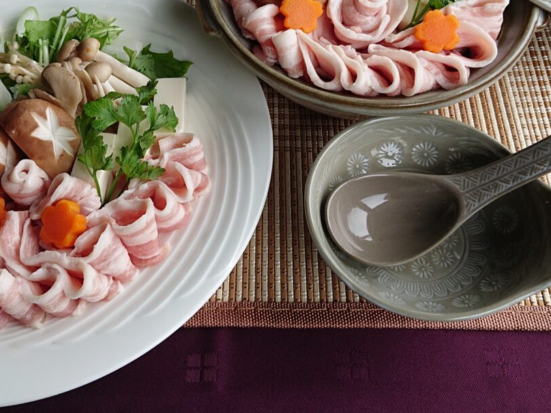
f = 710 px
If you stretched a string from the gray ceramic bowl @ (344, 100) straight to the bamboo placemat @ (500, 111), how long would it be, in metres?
0.143m.
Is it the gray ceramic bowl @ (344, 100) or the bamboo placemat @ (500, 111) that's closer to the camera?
The gray ceramic bowl.
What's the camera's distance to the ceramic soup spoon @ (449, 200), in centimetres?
41.1cm.
